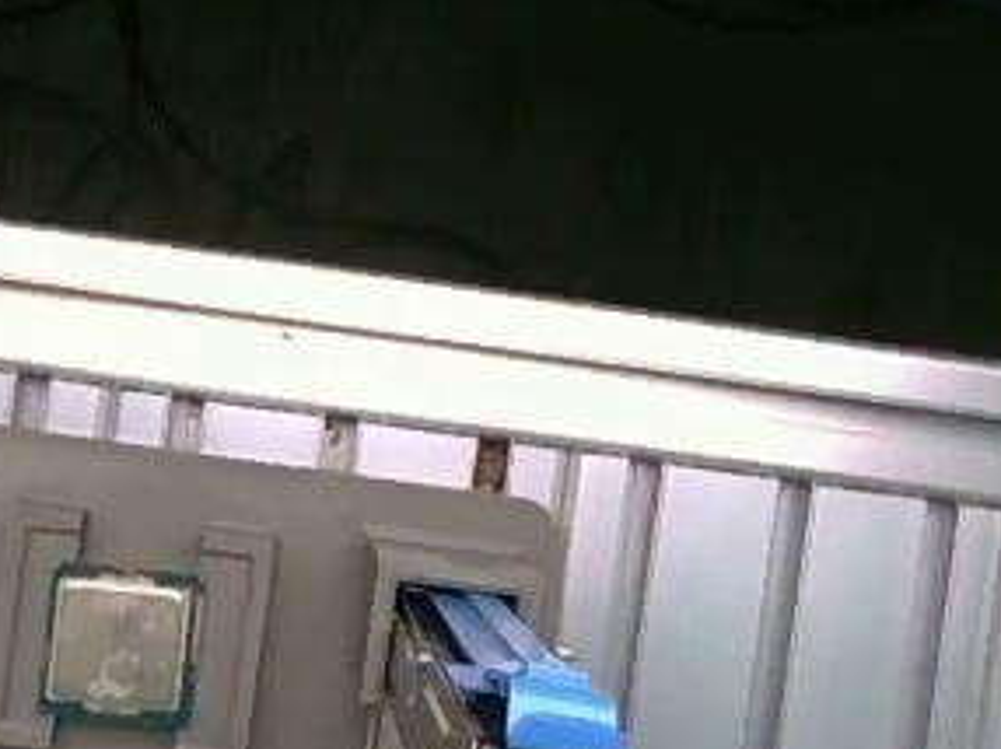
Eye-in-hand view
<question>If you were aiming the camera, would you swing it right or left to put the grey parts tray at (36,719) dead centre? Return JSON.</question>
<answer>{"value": "left"}</answer>
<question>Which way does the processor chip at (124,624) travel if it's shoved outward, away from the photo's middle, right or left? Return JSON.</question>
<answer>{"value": "left"}</answer>
